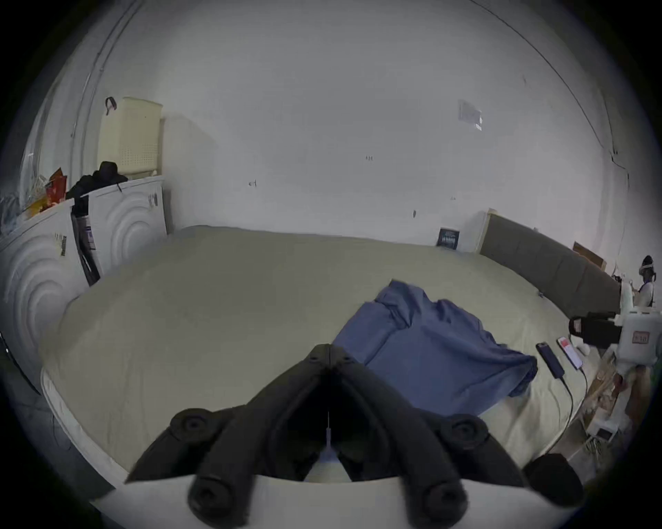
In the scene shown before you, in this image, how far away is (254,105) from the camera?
31.26 inches

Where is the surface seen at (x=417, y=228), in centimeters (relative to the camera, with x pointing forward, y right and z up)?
(116.4, 55.0, 23.9)

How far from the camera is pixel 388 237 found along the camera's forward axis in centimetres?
118.2

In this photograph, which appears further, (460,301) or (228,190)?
(228,190)

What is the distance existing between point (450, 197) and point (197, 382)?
146.2 centimetres

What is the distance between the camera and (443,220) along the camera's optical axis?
1150 mm

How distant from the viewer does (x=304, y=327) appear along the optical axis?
41.6 centimetres

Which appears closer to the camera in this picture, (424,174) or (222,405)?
(222,405)

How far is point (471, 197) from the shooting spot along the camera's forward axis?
1077mm

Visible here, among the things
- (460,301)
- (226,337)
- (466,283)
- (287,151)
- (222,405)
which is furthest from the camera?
(287,151)

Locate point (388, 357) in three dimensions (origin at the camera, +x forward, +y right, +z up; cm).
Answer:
(34.6, 11.1, -18.0)

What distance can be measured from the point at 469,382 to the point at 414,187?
42.05 inches

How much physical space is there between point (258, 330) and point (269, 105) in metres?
1.119

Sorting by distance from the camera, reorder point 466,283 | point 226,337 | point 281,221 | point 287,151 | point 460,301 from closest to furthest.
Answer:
point 226,337
point 460,301
point 466,283
point 287,151
point 281,221

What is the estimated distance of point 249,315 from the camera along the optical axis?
0.422m

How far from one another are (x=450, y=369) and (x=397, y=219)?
970 mm

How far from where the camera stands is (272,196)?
1.041 m

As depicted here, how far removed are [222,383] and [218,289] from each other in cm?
30.2

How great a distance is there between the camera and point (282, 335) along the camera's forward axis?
0.384 meters

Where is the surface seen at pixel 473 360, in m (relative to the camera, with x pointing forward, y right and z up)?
(0.340, 0.329, -0.221)

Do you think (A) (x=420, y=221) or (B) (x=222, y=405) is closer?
(B) (x=222, y=405)

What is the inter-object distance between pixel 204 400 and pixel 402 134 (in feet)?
4.403

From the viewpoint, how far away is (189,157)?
2.889ft
